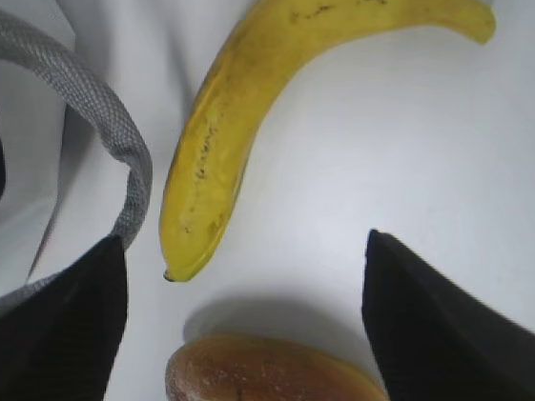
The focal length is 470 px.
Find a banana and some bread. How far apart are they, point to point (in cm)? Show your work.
Banana: pixel (256, 103), depth ≈ 20.8 cm
Bread: pixel (276, 378), depth ≈ 22.5 cm
Offset across the image ≈ 13.0 cm
Depth offset = 22.5 − 20.8 = 1.7 cm
Straight-line distance = √(offset across the image² + depth offset²) = √(13.0² + 1.7²) = 13.1 cm
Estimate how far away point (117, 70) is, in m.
0.26
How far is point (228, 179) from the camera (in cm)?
22.2
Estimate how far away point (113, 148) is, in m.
0.17
